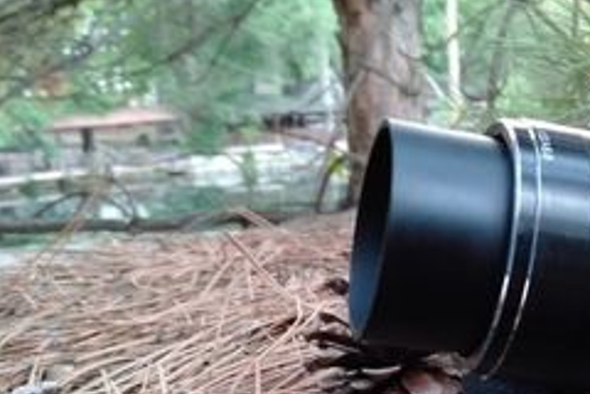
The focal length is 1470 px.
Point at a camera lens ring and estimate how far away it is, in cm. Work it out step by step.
Location: (515, 252)
Endpoints: (495, 370), (532, 126)
Apparent span = sqrt((532 - 495)^2 + (370 - 126)^2) = 247 px
Physical span: about 5.4 cm
Distance from the camera = focal length * physical span / apparent span = 1470 * 5.4 / 247 = 32.1 cm
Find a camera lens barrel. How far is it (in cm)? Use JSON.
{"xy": [546, 249], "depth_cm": 32.4}
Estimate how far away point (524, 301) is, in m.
0.325
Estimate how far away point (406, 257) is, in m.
0.316
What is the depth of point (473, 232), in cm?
32.2
